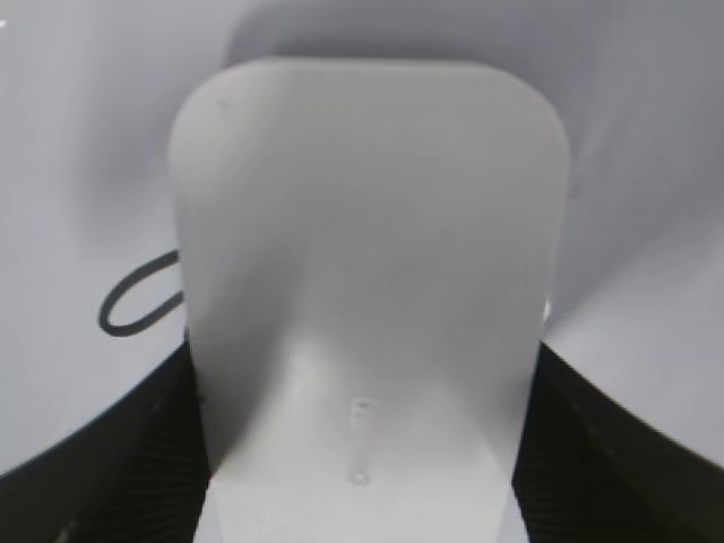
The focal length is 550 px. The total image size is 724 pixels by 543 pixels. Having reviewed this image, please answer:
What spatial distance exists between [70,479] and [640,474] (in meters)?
0.07

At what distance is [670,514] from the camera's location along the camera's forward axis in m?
0.06

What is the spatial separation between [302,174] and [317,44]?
0.04 meters

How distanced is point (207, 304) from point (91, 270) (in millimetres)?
69

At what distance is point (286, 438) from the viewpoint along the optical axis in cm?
9.9

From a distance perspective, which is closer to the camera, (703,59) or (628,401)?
(703,59)

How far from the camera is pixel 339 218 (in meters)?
0.09

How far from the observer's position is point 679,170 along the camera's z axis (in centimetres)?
11.9

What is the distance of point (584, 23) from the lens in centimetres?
10.6

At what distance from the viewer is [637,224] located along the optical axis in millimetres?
126

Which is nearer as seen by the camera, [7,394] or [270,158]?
[270,158]

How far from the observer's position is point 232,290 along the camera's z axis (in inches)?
3.53

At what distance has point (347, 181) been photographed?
83mm

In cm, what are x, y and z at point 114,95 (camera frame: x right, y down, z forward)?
(-5.4, -3.3, 12.0)

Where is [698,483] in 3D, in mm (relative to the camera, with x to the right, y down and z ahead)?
(40, 28, 67)

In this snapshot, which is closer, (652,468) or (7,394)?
(652,468)

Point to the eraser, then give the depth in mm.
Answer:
(362, 283), 88 mm

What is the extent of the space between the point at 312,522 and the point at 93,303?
0.276 ft
